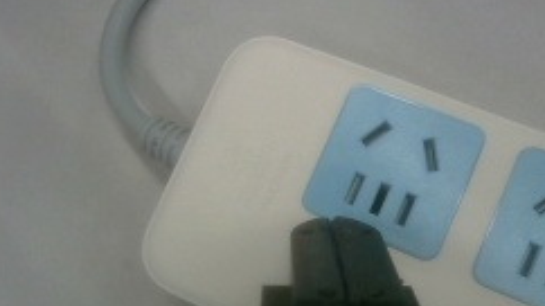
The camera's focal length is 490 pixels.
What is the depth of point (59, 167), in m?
0.16
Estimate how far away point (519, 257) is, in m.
0.11
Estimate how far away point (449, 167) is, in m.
0.11
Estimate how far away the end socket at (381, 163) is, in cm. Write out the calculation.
Physical size ≈ 3.3 cm
Endpoints: (327, 141), (460, 197)
Size in the image = sqrt((460 - 327)^2 + (197 - 141)^2) = 144 px
Depth = focal length * physical size / size in the image = 490 * 3.3 / 144 = 11.2 cm
